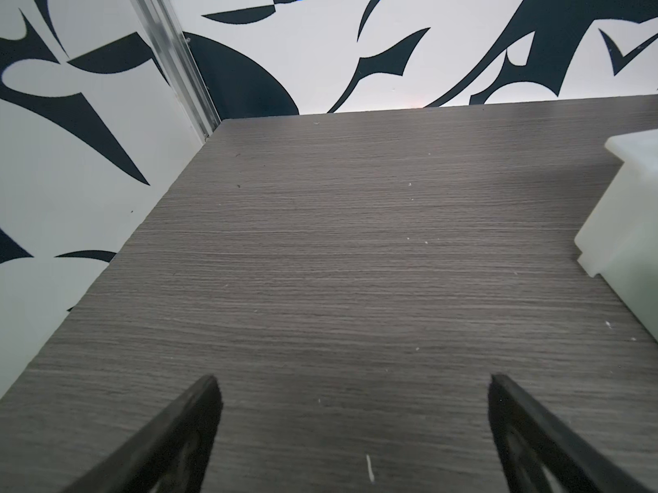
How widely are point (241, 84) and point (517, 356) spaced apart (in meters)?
0.475

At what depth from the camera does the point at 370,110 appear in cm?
41.9

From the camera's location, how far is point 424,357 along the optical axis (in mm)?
167

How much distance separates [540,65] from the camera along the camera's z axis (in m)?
0.338

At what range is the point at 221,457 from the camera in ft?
0.513

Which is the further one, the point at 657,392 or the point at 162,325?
the point at 162,325

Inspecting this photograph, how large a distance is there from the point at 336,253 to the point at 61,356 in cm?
21.0

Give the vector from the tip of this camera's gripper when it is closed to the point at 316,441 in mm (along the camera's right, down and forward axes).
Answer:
(-13, 50, 56)

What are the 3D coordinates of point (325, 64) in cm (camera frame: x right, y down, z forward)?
(-0.3, -24.6, 38.9)

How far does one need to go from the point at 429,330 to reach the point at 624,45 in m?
0.441

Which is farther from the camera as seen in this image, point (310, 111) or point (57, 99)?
point (310, 111)

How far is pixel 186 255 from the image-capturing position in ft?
0.859

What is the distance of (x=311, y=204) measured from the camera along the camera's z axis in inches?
10.94

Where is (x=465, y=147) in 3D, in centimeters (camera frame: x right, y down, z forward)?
(15.5, -10.5, 29.5)

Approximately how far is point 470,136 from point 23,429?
1.422 feet

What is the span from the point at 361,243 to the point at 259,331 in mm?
102

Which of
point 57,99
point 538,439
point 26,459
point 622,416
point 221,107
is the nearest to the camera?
point 538,439

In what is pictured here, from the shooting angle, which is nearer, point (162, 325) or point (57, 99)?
point (162, 325)

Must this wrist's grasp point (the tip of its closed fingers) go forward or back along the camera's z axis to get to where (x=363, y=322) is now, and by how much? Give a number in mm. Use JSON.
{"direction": "forward", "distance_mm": 93}

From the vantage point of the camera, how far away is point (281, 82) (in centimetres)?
41.8

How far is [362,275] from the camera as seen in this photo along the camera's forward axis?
8.35 inches

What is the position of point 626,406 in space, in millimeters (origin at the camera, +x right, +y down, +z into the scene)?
(152, 77, 132)

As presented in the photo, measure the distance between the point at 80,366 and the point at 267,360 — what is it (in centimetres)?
13.5

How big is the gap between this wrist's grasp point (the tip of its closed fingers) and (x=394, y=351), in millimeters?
86

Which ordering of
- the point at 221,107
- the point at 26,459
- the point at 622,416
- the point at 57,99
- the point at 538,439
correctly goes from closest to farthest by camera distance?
1. the point at 538,439
2. the point at 622,416
3. the point at 26,459
4. the point at 57,99
5. the point at 221,107

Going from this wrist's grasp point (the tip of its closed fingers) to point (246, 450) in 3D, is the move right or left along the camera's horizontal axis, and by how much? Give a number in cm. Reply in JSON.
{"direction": "left", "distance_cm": 5.0}

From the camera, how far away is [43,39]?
27.7 cm
